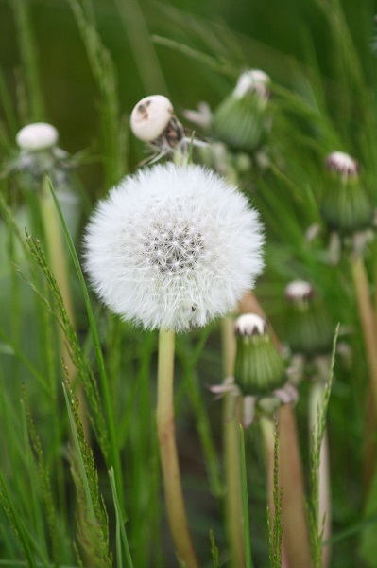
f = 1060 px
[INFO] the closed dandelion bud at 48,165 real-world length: 34 millimeters
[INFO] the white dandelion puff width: 42 millimeters
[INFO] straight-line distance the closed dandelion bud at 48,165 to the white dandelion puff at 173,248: 87 millimeters
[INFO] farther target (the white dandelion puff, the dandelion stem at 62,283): the dandelion stem
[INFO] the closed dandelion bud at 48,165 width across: 16 millimeters
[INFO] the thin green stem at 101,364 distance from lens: 243 millimeters
